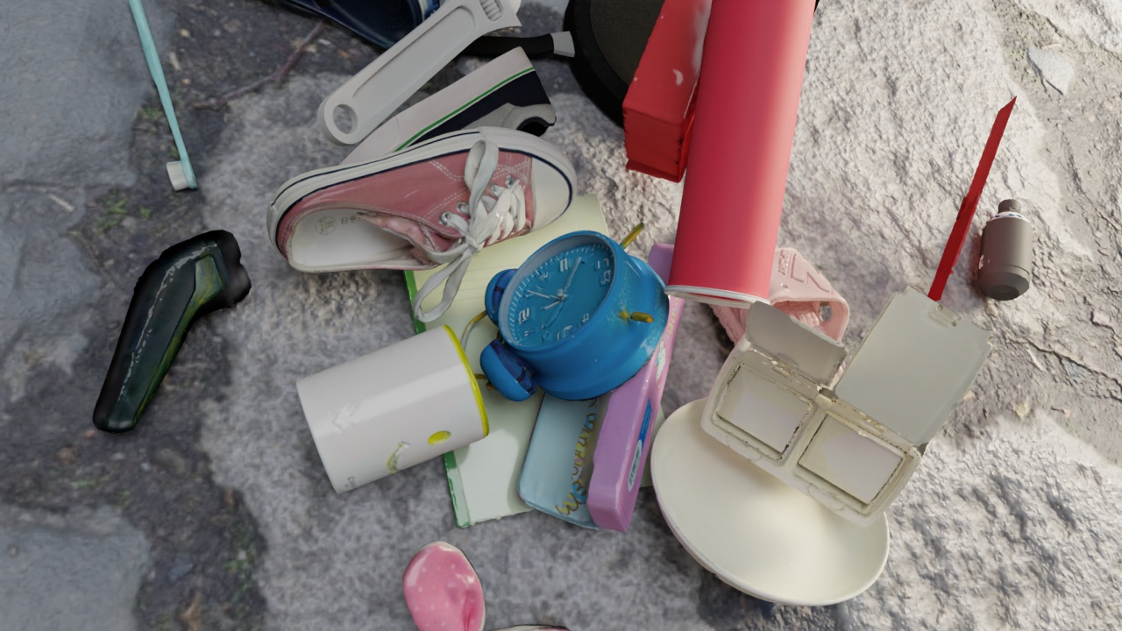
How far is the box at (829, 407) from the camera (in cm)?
52.5
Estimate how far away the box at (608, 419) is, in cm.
59.9
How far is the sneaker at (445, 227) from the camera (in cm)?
57.1
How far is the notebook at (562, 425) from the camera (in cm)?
63.0
